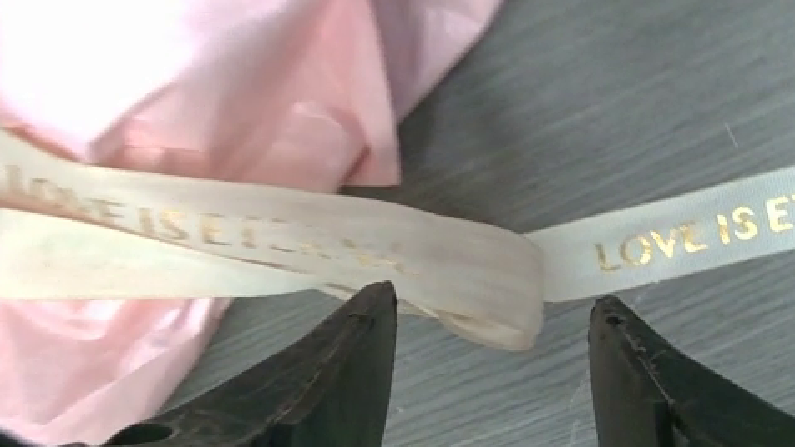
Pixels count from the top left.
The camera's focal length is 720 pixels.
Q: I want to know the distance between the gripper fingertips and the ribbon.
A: 128 millimetres
